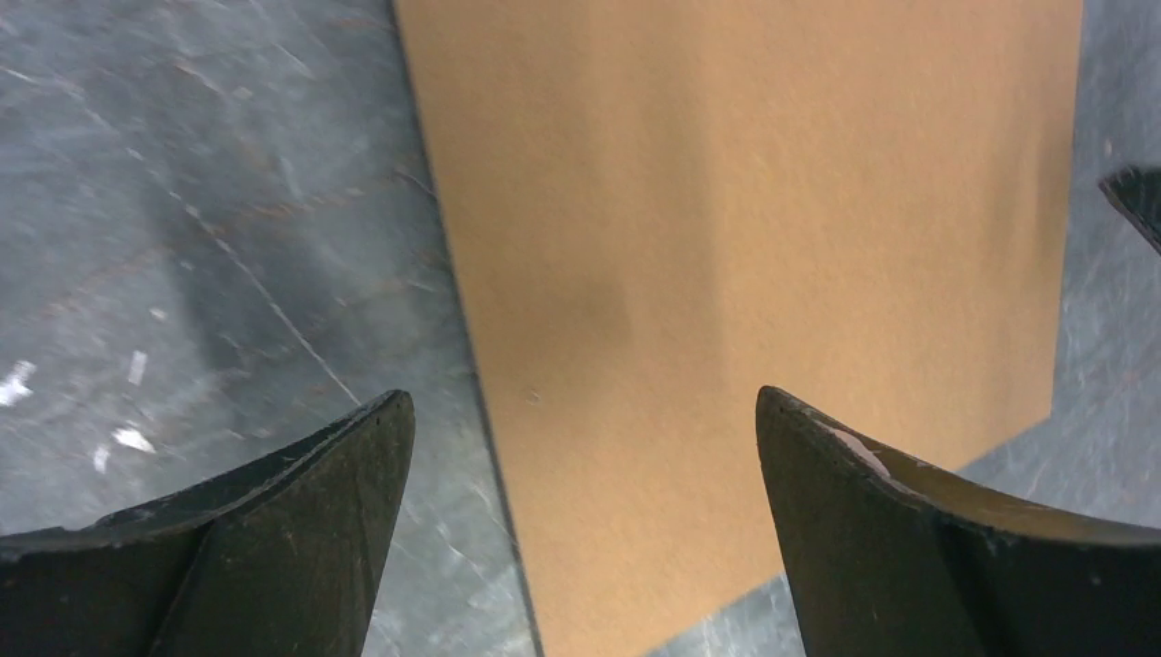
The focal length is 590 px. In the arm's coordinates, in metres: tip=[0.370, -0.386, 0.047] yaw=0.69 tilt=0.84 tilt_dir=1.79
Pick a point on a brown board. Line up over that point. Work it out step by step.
Brown board: pixel (752, 178)
Spot straight below the gripper: (534, 378)
Offset right in the picture ≈ 0.082 m
Offset up in the picture ≈ 0.061 m
Picture right, in the arm's axes = (cos(yaw), sin(yaw)) = (cos(0.69), sin(0.69)) = (0.771, 0.637)
Picture up, in the arm's axes = (-sin(yaw), cos(yaw)) = (-0.637, 0.771)
Move = offset right × picture right + offset up × picture up = 0.082 × (0.771, 0.637) + 0.061 × (-0.637, 0.771) = (0.024, 0.099) m
Target = tip + move = (0.370, -0.386) + (0.024, 0.099) = (0.394, -0.287) m
Distance to move = √(0.024² + 0.099²) = 0.102 m
Lined up to begin with (within 0.02 m)? 0.102 ≥ 0.02, so no
